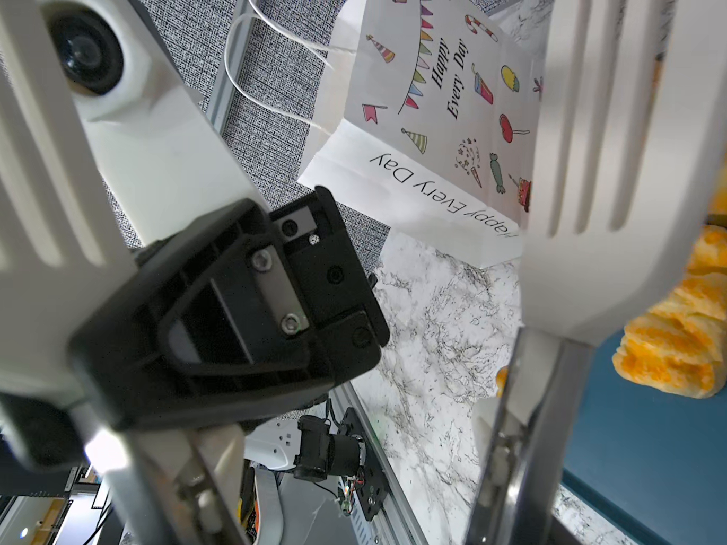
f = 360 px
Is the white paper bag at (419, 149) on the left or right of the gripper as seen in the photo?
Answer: right
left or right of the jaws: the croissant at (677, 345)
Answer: right
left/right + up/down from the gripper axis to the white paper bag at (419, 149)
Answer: right 4.7 cm; up 6.2 cm
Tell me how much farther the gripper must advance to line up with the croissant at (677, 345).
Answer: 13.5 cm
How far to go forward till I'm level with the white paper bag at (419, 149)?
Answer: 27.5 cm
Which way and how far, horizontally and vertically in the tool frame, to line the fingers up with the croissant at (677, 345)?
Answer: right 20.5 cm; down 4.0 cm
